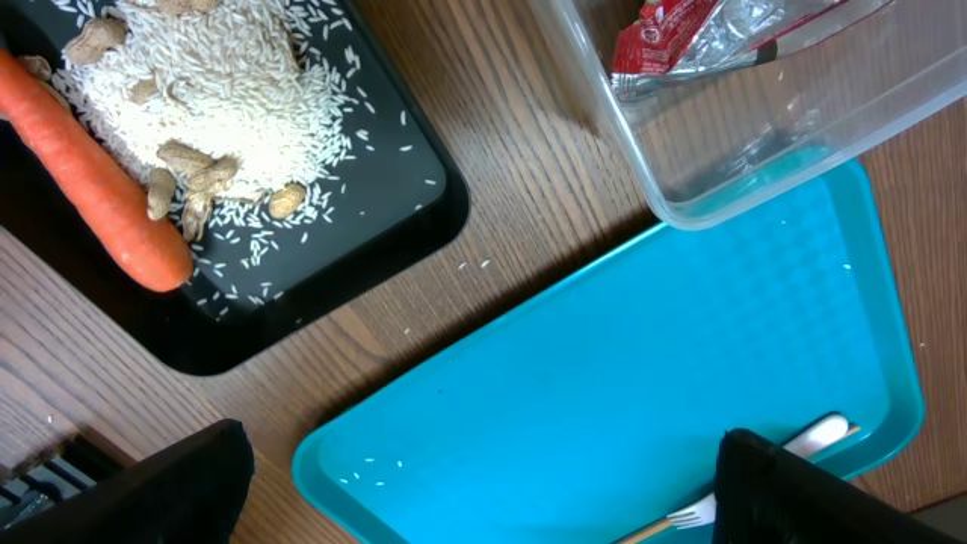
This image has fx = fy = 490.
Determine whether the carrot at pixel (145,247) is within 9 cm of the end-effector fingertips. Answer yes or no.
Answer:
No.
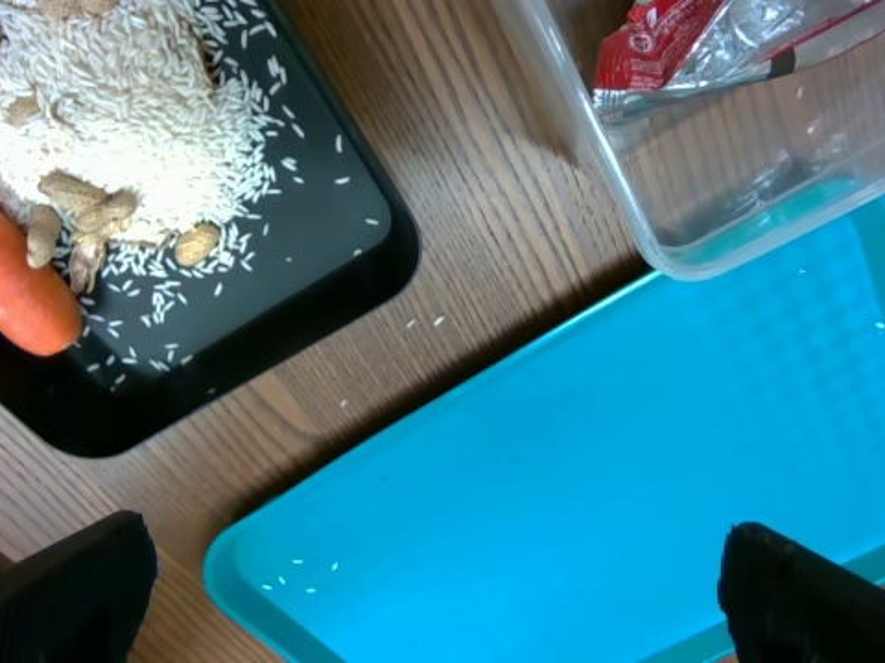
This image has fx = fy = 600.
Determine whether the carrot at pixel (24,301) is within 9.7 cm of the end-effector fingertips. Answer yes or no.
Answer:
No.
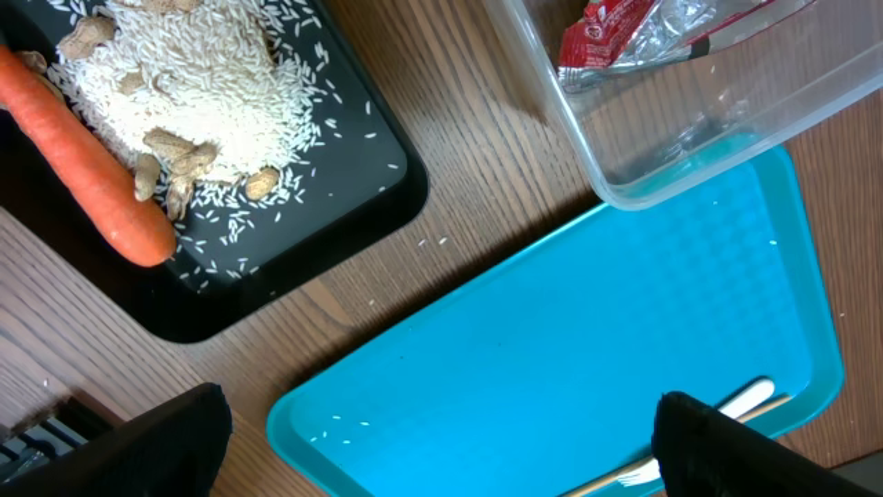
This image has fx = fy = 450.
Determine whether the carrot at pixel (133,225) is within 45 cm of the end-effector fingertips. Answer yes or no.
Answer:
Yes.
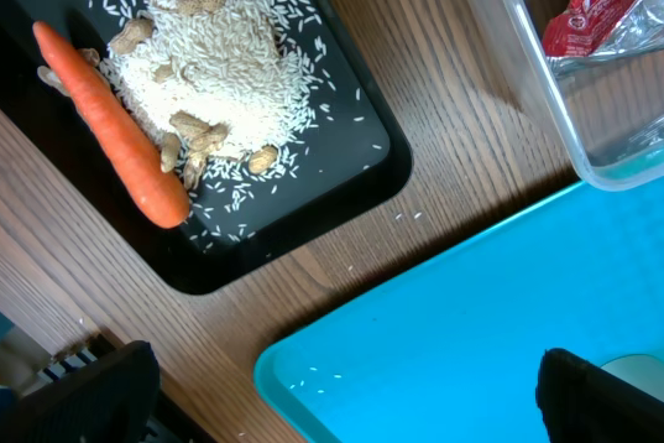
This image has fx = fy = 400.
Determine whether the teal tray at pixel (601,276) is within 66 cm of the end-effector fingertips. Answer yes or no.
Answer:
Yes.
